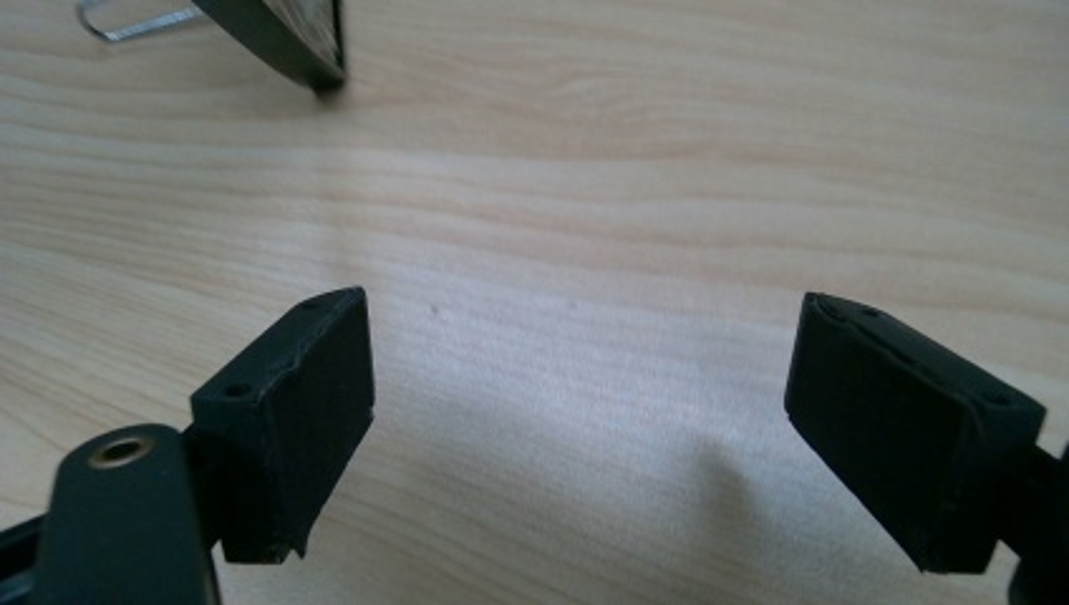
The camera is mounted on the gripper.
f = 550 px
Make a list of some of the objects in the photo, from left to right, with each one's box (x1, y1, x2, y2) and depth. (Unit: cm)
dark metal object: [0, 287, 373, 605], 6.3 cm
dark metal object: [787, 295, 1069, 602], 8.0 cm

